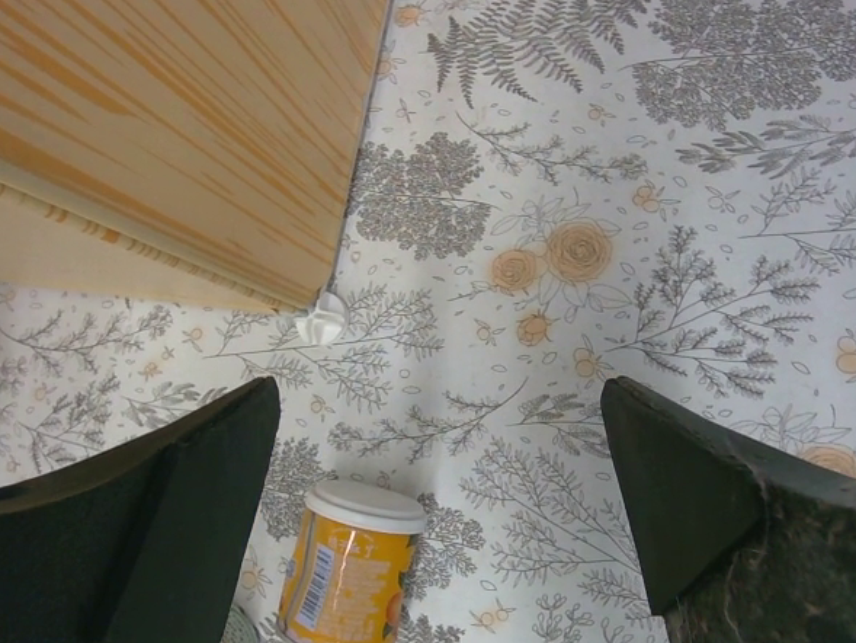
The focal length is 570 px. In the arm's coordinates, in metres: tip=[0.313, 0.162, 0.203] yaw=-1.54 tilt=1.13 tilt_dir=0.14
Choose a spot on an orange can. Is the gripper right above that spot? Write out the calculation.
Orange can: at (350, 566)
Spot straight below the gripper: (524, 426)
Gap right in the picture ≈ -0.080 m
Gap up in the picture ≈ -0.070 m
Picture right, in the arm's axes = (cos(yaw), sin(yaw)) = (cos(-1.54), sin(-1.54)) = (0.031, -1.000)
Picture up, in the arm's axes = (-sin(yaw), cos(yaw)) = (1.000, 0.031)
Move = gap right * picture right + gap up * picture up = -0.080 * (0.031, -1.000) + (-0.070) * (1.000, 0.031) = (-0.072, 0.078) m
Target = tip + move = (0.313, 0.162) + (-0.072, 0.078) = (0.241, 0.240) m
Distance to move = sqrt((-0.072)^2 + 0.078^2) = 0.106 m
Lined up (within 0.02 m)? 0.106 >= 0.02, so no
